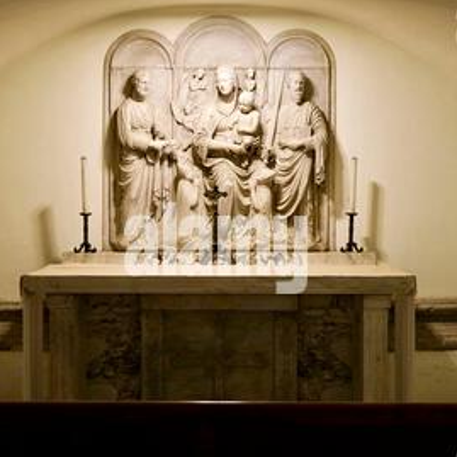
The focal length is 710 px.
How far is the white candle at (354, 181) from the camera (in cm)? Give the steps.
Edges: (355, 156), (353, 212)
True size ≈ 40.3 cm
Size in the image = sqrt((355 - 353)^2 + (212 - 156)^2) = 56 px
Depth = focal length * true size / size in the image = 710 * 40.3 / 56 = 510.9 cm
